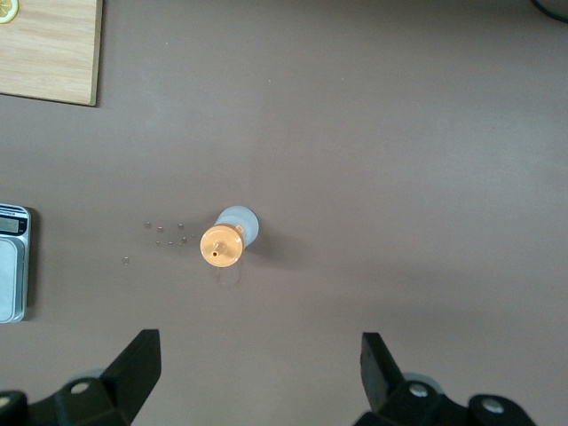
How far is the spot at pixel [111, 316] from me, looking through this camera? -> approx. 609 mm
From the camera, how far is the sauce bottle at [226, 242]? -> approx. 426 mm
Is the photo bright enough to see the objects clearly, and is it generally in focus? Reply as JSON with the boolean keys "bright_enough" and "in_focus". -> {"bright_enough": true, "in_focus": true}
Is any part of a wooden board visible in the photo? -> Yes, part of a light wooden board is visible in the top left corner.
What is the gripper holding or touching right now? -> The gripper isn't holding or touching anything that can be seen.
